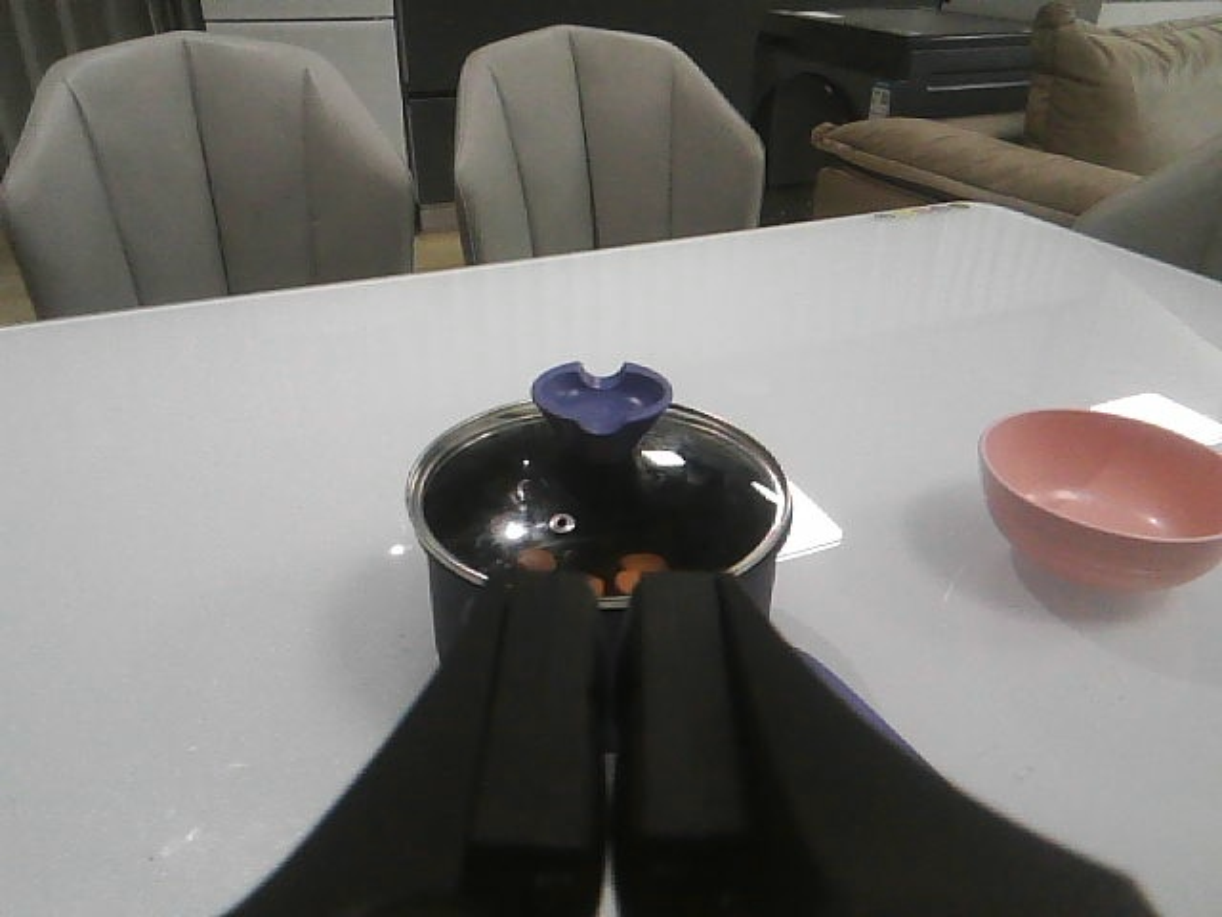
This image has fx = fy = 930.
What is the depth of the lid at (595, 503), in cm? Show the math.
True span: about 16.6 cm
Edges: (409, 501), (789, 506)
Apparent span = sqrt((789 - 409)^2 + (506 - 501)^2) = 380 px
Distance = focal length * true span / apparent span = 930 * 16.6 / 380 = 40.6 cm
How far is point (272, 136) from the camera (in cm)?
124.7
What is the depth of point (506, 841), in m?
0.071
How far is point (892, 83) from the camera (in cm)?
198.6
